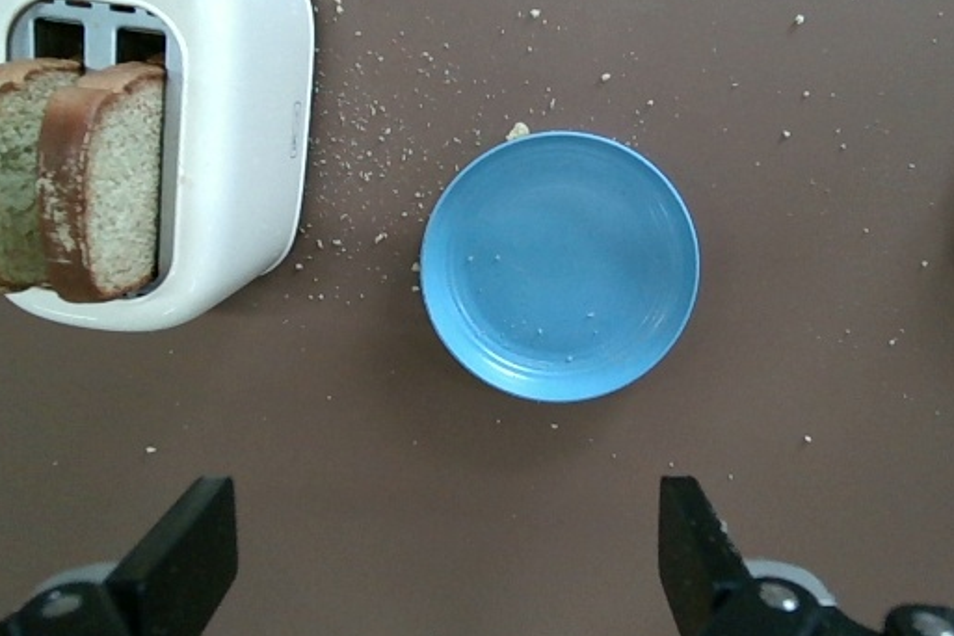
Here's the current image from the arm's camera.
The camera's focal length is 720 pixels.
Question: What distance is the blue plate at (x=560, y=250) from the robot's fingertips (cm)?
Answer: 37

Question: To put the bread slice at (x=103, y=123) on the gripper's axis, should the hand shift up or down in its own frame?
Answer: up

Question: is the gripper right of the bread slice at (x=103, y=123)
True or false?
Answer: True

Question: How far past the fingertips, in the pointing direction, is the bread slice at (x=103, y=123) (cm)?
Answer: 15

